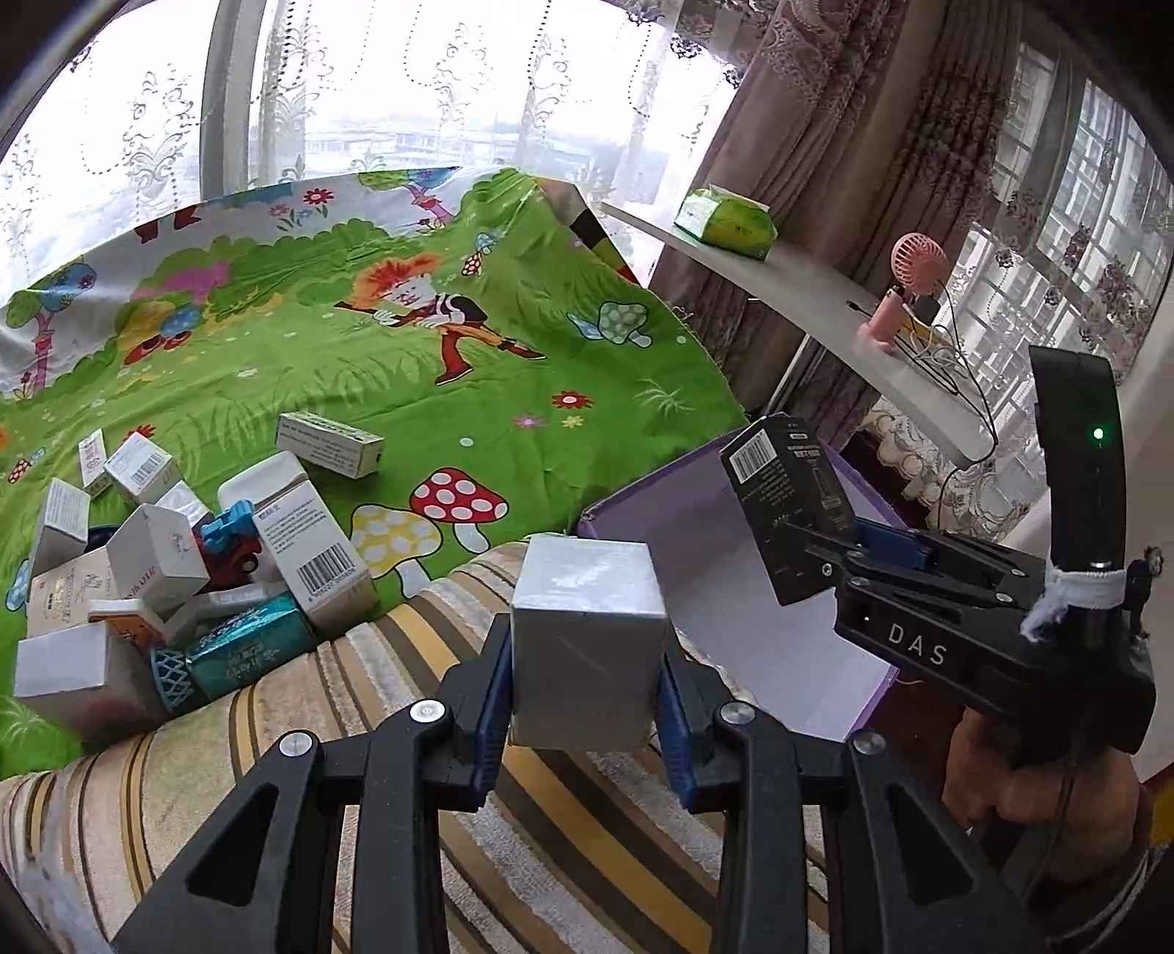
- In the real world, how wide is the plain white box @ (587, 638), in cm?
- 3.3 centimetres
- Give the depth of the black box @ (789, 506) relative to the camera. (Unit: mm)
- 181 millimetres
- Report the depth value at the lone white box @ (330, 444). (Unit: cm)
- 25.3 centimetres
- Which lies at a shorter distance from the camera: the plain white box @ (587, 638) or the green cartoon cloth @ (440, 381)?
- The plain white box
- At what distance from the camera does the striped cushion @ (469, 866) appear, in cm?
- 9.3 centimetres
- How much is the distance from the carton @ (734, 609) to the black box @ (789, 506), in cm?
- 20.5 centimetres
